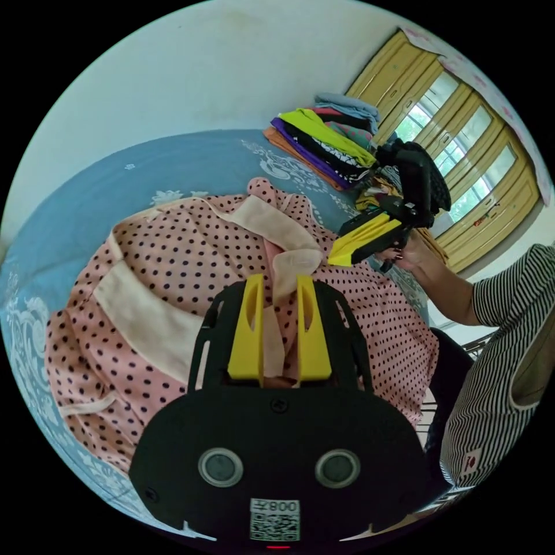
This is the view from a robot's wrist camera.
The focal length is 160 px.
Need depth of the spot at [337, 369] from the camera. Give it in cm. ~6.3 cm
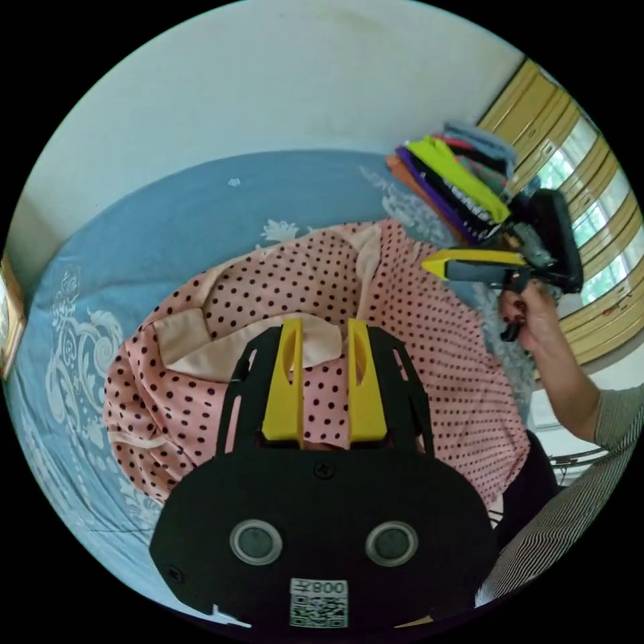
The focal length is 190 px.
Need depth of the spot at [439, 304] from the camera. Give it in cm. ~34.4 cm
